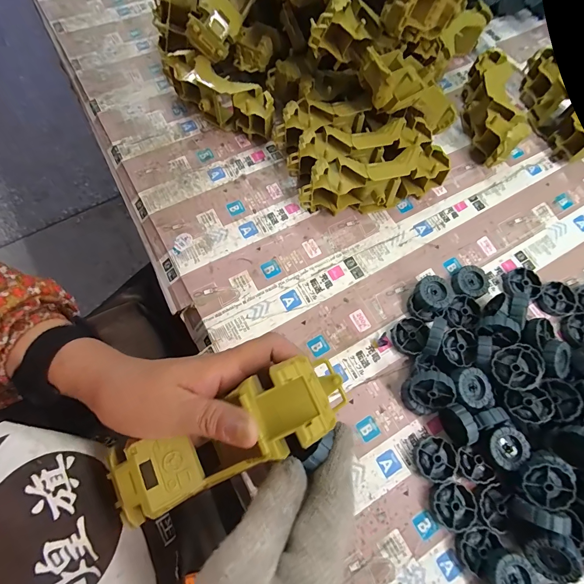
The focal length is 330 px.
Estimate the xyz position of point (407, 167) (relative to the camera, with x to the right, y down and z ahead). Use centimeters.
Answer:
(13.0, -14.1, 36.8)

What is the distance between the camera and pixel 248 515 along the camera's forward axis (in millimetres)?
199

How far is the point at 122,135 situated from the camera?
449 millimetres

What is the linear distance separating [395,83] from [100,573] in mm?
507

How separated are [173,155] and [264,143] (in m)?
0.125

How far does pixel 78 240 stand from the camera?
1238 millimetres

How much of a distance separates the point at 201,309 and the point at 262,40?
1.193ft

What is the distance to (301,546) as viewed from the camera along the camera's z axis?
0.627 ft

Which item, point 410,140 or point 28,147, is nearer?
point 410,140

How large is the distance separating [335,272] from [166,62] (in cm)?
37.1

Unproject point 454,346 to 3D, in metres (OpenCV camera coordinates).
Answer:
(0.169, 0.057, 0.339)

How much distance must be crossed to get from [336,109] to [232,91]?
0.134m

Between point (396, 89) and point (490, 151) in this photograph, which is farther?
point (490, 151)

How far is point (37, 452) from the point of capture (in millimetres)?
215

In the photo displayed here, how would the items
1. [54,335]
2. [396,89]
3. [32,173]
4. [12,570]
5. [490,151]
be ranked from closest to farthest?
[12,570] → [54,335] → [396,89] → [490,151] → [32,173]

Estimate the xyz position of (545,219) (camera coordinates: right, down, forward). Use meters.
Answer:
(0.326, -0.093, 0.420)

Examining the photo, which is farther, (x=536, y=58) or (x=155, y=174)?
(x=536, y=58)

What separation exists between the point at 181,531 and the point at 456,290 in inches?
14.39

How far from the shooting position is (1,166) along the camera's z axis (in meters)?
1.369

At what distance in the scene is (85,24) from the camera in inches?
21.49

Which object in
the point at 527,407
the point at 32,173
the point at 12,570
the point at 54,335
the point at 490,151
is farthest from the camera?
the point at 32,173

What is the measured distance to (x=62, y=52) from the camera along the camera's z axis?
1.703 feet

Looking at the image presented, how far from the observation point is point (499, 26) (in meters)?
0.562
